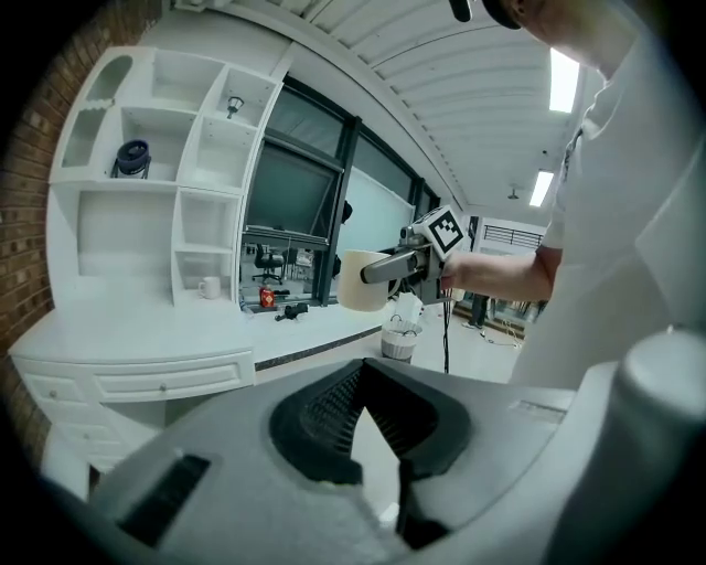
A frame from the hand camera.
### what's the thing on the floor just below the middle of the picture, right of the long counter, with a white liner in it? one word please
basket

### Which sits closer to the camera, the cup near 354,283 or the spot at 301,354, in this frame?
the cup near 354,283

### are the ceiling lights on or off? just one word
on

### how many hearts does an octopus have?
an octopus has three hearts.

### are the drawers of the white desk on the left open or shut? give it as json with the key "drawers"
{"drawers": "shut"}

